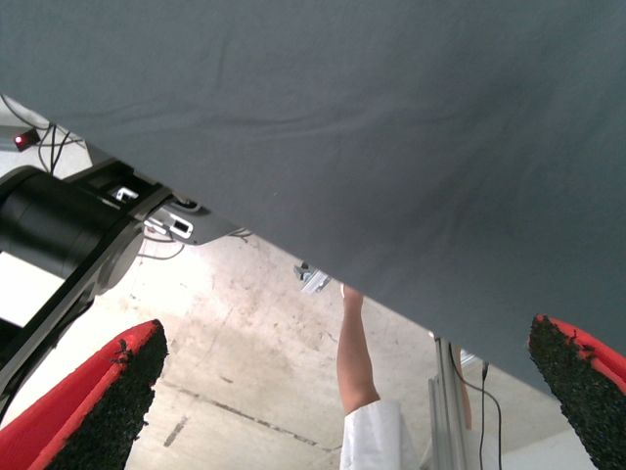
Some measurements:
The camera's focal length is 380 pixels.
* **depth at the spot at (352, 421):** 36 inches
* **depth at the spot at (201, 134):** 9 inches
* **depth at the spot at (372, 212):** 9 inches
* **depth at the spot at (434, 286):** 10 inches
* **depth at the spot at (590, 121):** 7 inches
